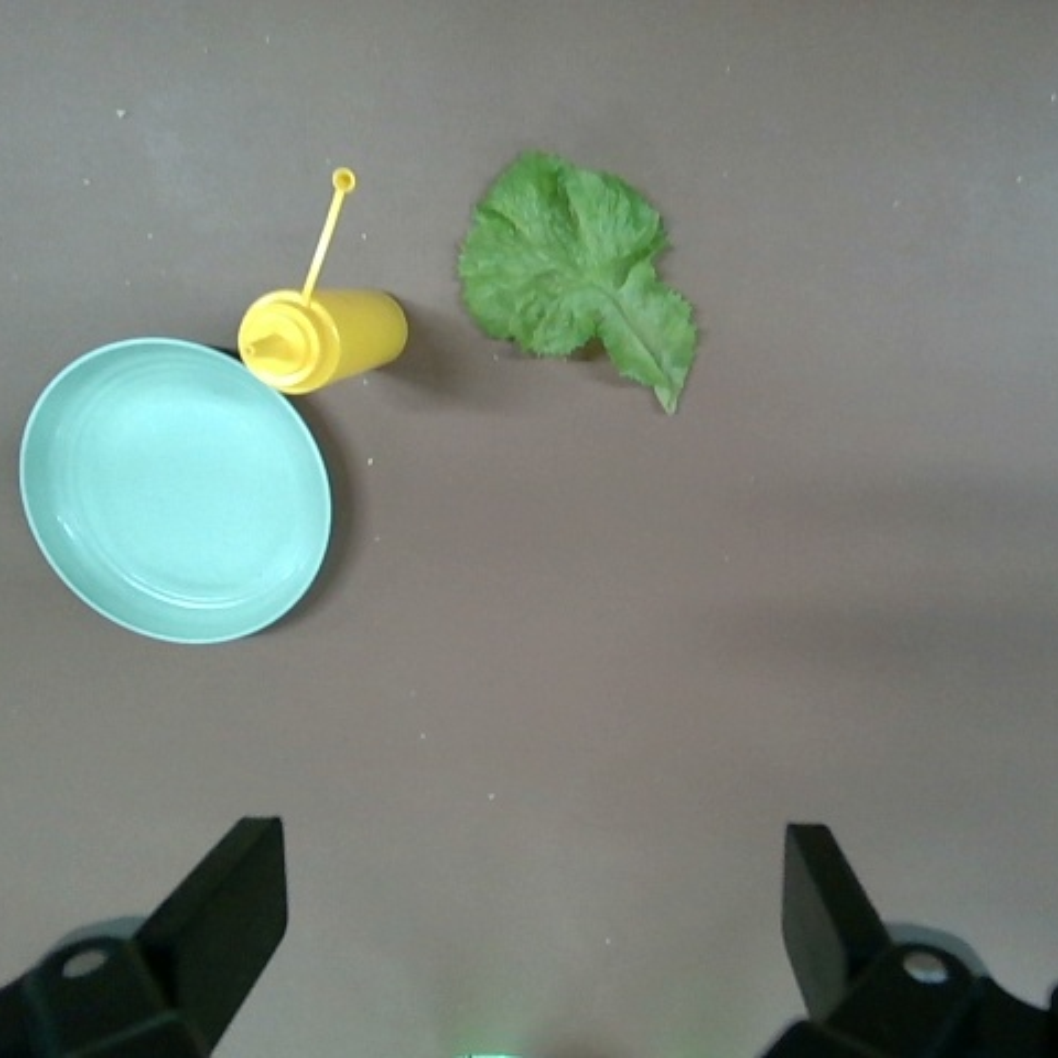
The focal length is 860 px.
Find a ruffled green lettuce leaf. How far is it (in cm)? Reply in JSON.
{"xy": [571, 265], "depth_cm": 51.0}
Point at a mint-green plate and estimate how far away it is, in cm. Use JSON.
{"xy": [175, 490], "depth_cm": 55.5}
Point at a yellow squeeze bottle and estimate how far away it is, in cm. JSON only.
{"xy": [322, 336], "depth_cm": 39.6}
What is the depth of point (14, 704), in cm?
61.0
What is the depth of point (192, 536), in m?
0.564
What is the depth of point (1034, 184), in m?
0.499
